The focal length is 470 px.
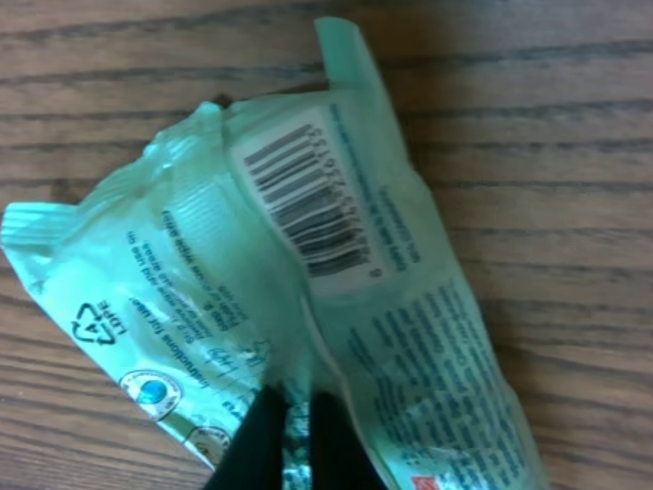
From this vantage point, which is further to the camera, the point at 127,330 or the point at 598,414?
the point at 598,414

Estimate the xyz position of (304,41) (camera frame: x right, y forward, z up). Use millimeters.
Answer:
(-4, 84, 37)

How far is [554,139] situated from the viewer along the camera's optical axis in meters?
0.086

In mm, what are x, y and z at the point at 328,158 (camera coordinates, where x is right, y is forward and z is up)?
(0, 73, 13)

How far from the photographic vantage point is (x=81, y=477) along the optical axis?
0.440 ft

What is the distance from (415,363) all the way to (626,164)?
5.3 cm

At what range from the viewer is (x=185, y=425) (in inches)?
3.73

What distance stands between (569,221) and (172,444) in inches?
4.38

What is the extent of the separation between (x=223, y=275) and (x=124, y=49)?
0.048 meters

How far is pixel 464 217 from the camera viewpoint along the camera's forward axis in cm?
9.3

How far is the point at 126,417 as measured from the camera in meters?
0.123

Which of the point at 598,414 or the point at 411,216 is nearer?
the point at 411,216

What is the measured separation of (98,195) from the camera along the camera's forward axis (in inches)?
3.47

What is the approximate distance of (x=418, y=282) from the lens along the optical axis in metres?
0.080

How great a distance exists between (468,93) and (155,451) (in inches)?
4.67

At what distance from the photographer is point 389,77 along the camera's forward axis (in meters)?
0.085

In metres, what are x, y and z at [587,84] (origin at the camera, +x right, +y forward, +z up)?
(0.045, 0.082, 0.028)

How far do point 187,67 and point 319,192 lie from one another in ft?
0.127

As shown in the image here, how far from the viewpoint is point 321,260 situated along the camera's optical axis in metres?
0.077
